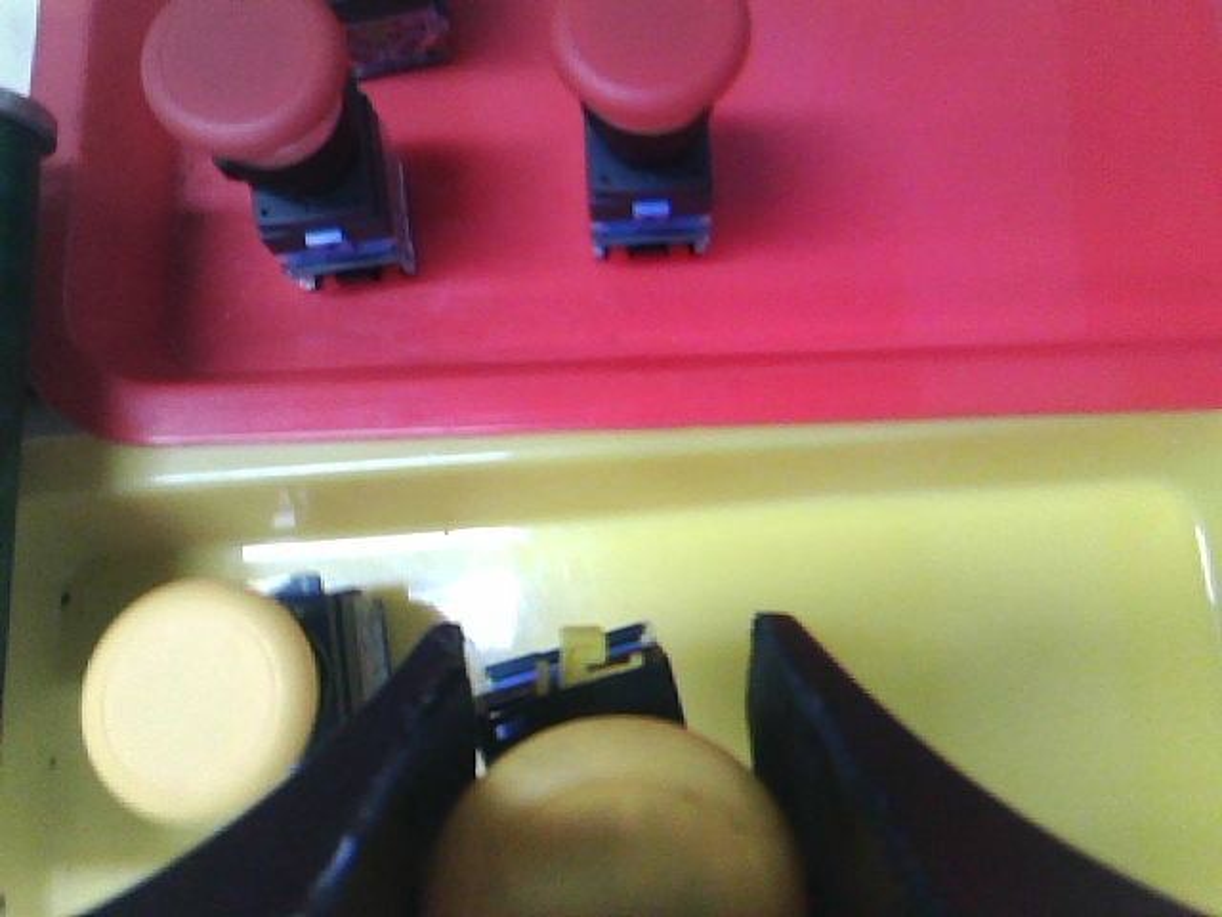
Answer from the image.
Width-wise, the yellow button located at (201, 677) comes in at 3.9 centimetres.
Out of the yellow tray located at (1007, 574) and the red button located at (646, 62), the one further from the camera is the yellow tray.
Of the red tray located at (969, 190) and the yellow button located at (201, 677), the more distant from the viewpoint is the red tray.
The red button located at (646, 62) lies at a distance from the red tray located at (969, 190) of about 11.7 centimetres.
